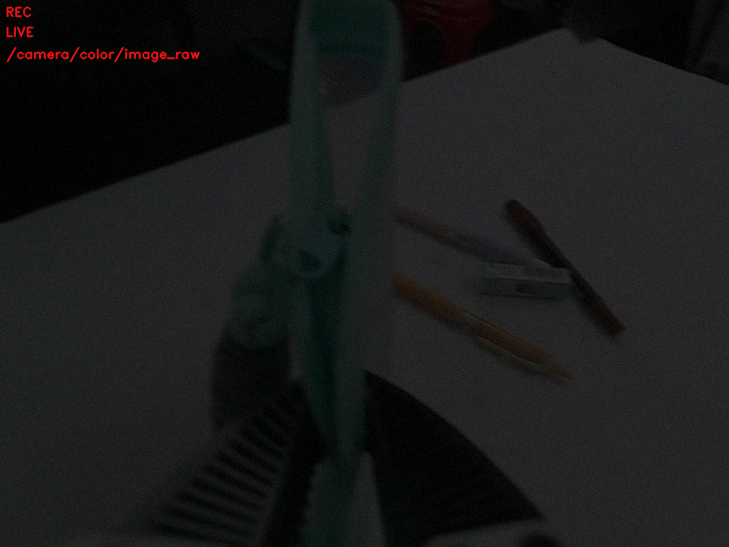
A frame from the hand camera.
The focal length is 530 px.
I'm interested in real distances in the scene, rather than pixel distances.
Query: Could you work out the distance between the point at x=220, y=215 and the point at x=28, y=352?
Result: 16.4 centimeters
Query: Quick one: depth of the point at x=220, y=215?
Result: 42.8 centimeters
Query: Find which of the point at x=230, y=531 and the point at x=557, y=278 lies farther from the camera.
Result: The point at x=557, y=278
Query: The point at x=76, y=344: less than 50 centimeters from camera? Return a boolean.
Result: True
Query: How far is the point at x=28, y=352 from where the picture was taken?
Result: 35.2 centimeters
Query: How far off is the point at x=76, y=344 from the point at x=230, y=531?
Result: 32.0 centimeters
